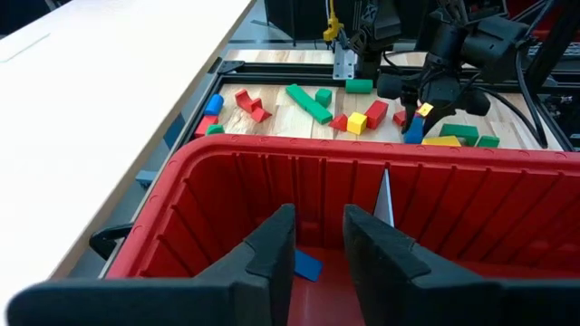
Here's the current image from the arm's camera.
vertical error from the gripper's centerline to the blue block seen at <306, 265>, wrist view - down: 21.0 centimetres
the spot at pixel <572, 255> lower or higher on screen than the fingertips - lower
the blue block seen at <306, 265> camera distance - 40.1 centimetres
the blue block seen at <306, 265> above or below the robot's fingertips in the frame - below
